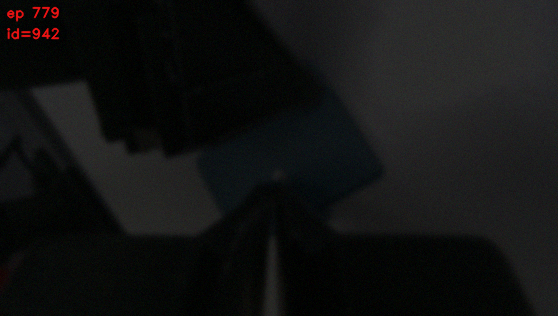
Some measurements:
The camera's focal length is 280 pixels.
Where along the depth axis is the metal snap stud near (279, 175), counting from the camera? 187 mm
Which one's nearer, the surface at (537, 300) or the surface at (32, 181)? the surface at (537, 300)
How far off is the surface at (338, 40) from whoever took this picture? 160 mm
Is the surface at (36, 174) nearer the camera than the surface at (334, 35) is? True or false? false
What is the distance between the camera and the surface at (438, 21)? 134 mm
